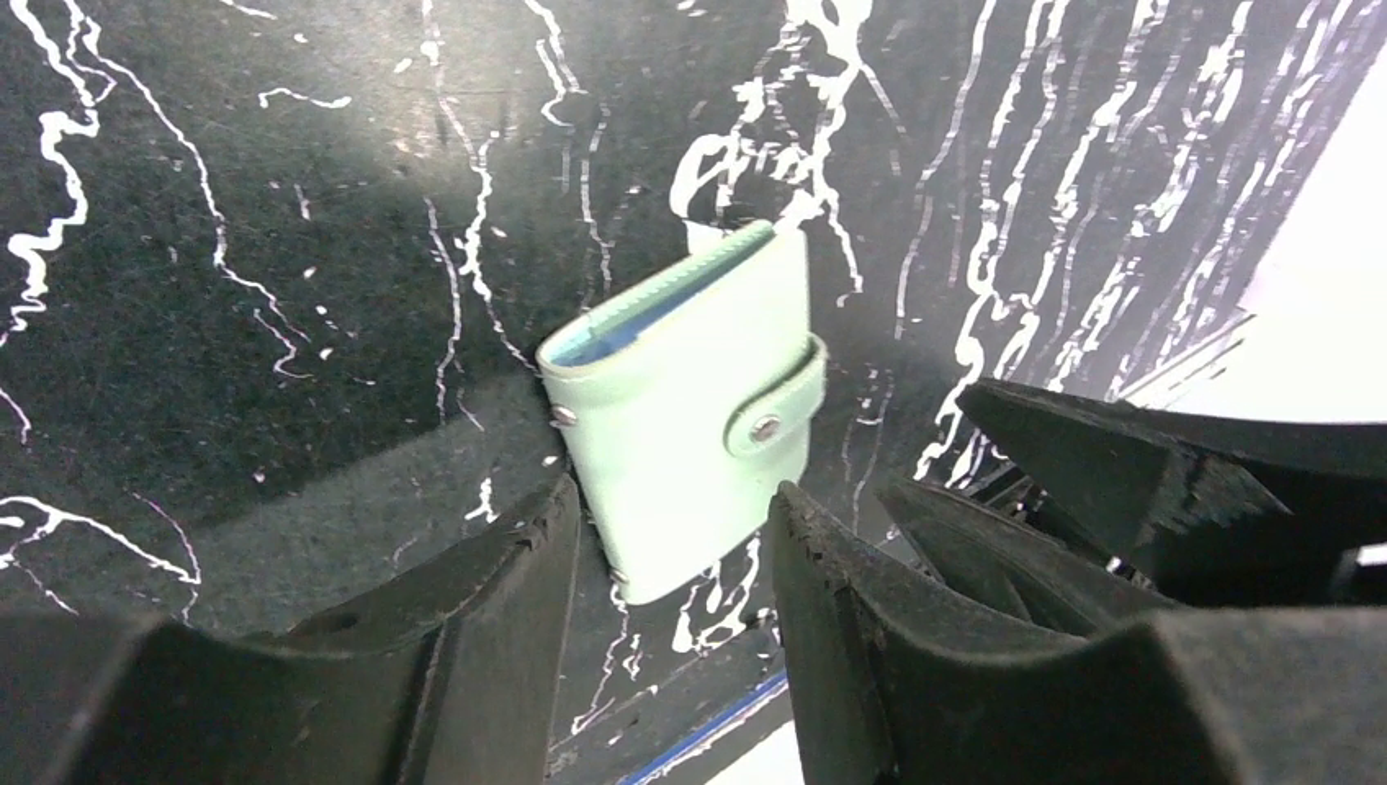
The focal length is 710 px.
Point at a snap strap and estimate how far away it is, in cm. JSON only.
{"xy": [777, 412], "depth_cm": 20.7}
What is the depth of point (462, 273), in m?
0.145
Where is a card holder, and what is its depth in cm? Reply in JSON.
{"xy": [686, 367], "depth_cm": 17.7}
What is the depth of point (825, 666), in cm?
8.8
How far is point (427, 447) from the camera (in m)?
0.161
